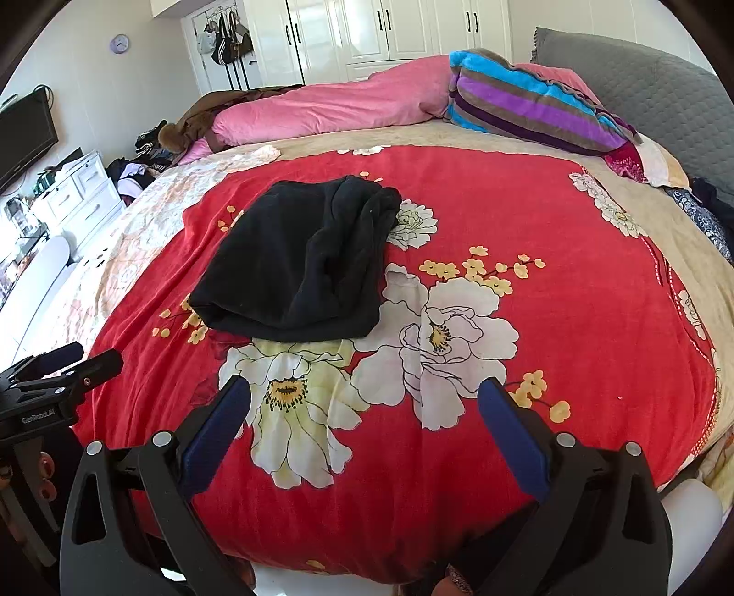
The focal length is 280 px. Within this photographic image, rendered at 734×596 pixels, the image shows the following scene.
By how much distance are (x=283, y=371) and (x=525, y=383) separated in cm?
20.1

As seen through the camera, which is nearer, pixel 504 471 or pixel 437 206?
pixel 504 471

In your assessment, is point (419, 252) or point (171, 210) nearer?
point (419, 252)

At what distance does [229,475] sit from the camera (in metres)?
0.173

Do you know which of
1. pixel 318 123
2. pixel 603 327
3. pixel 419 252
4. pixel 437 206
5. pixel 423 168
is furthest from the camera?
pixel 318 123

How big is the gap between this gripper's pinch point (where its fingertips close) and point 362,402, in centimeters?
8.4

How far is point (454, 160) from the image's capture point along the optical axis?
0.481m

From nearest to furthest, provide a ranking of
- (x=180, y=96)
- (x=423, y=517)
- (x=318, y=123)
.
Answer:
(x=423, y=517) → (x=318, y=123) → (x=180, y=96)

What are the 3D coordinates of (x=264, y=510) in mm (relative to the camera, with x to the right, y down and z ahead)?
(-73, 152, 154)

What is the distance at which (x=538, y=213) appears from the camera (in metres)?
0.345

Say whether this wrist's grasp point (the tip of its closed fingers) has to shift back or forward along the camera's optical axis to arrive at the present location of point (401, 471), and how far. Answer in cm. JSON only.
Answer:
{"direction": "forward", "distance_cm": 3.4}

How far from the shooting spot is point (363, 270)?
246mm

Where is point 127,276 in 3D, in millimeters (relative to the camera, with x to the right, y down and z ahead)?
(-470, -49, 409)

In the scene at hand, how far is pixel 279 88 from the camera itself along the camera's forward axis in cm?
93.8

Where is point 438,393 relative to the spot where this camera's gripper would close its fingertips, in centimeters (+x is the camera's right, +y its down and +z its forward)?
(5.3, 3.0, 6.3)

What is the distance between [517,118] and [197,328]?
84.5 centimetres

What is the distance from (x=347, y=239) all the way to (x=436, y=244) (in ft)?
0.396

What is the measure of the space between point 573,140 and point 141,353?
1.034 m

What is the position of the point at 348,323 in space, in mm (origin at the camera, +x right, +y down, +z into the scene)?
(-14, 19, 236)

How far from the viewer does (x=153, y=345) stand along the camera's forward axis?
0.267 m

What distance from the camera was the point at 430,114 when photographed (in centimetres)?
75.8

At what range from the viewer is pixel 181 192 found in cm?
64.4

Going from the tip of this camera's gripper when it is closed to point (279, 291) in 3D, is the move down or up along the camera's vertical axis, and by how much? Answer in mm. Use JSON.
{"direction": "up", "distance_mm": 46}

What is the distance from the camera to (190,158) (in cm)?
93.8

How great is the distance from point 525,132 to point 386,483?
0.847m

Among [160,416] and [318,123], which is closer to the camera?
[160,416]

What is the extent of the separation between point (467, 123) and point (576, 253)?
0.651 metres
